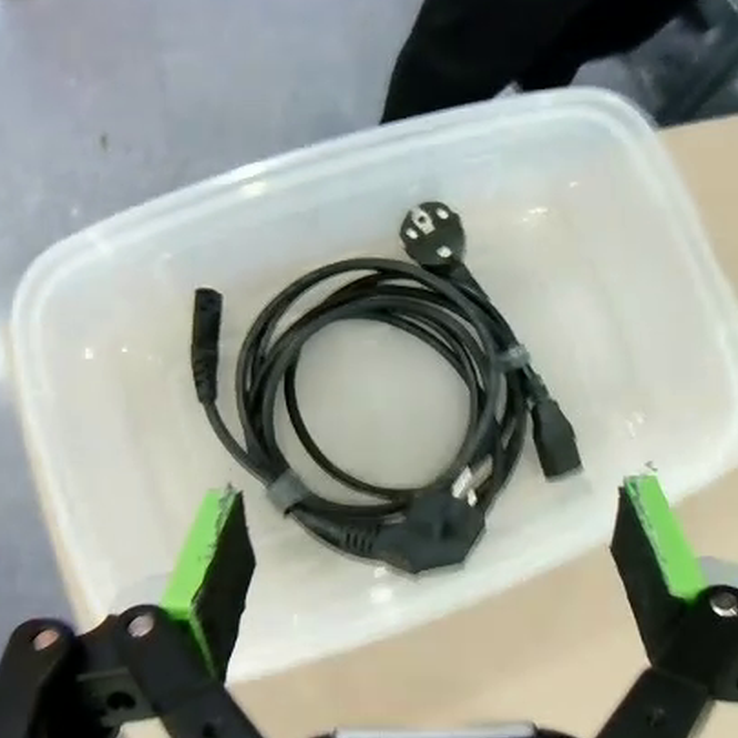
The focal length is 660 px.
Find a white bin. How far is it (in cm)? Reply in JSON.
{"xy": [587, 245], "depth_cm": 40.1}
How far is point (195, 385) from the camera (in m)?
0.337
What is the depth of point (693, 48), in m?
1.501
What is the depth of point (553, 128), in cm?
33.8
